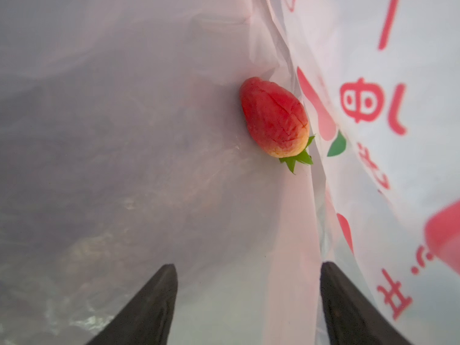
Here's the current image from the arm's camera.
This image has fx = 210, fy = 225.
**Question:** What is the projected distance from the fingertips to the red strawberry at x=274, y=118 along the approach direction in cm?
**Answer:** 9.3

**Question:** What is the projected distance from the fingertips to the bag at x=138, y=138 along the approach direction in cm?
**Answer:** 5.7

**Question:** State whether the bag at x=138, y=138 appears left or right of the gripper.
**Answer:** left

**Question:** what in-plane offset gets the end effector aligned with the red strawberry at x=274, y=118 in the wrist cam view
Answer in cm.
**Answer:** 2.6 right, 4.3 up

